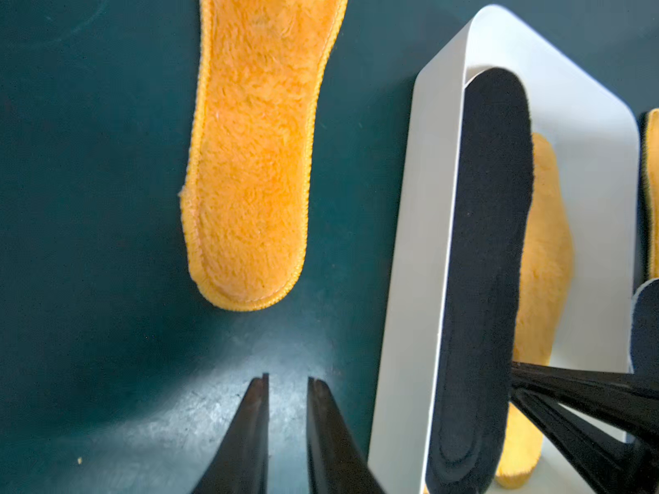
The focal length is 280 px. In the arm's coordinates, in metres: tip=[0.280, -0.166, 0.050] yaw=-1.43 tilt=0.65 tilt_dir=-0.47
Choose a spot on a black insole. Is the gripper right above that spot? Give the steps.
Black insole: at (496, 145)
Where the gripper would land: (258, 357)
Offset right in the image ≈ 0.135 m
Offset up in the image ≈ 0.105 m
Image right, in the arm's axes = (cos(yaw), sin(yaw)) = (cos(-1.43), sin(-1.43)) = (0.140, -0.990)
Image up, in the arm's axes = (-sin(yaw), cos(yaw)) = (0.990, 0.140)
Move = offset right · image right + offset up · image up = 0.135 · (0.140, -0.990) + 0.105 · (0.990, 0.140) = (0.123, -0.119) m
New position = tip + move = (0.280, -0.166) + (0.123, -0.119) = (0.403, -0.285) m
Distance to move = √(0.123² + (-0.119)²) = 0.171 m
Lined up (within 0.02 m)? 0.171 ≥ 0.02, so no
